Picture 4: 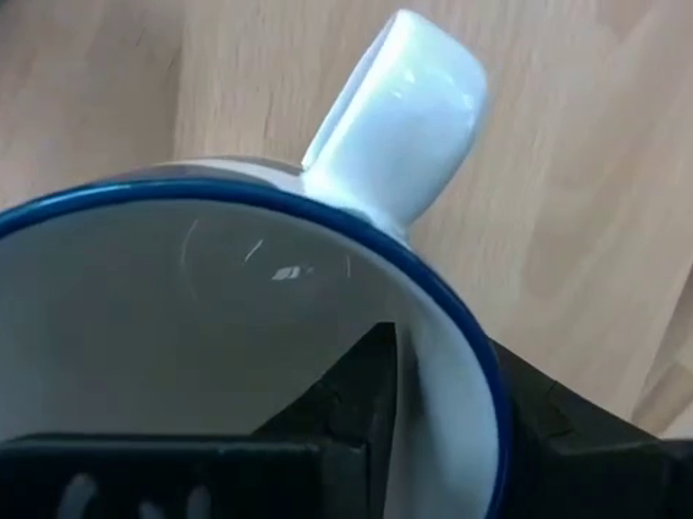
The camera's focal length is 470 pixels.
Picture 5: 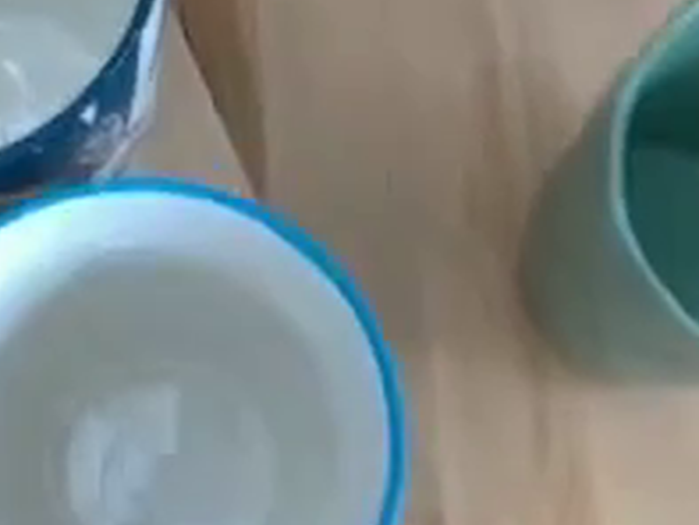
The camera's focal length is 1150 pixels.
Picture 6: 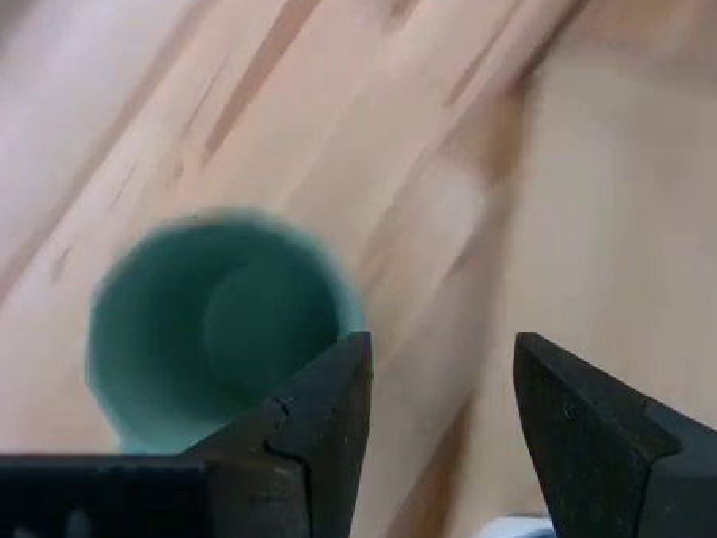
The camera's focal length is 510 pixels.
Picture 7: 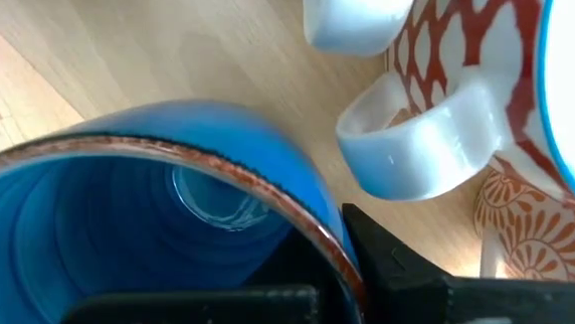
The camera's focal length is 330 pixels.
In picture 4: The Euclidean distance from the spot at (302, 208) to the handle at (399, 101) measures 33 millimeters.
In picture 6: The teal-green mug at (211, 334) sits 259 millimeters from the camera.
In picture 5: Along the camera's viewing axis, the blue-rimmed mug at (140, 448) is 179 millimeters out.
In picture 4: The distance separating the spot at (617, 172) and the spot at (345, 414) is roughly 148 millimeters.
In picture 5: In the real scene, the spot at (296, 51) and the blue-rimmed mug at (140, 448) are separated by 199 millimeters, point to point.
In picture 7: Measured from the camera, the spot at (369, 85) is 155 millimeters away.
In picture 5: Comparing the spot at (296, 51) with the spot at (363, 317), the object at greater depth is the spot at (296, 51).
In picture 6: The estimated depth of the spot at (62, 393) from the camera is 266 millimeters.
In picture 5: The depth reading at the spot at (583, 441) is 342 millimeters.
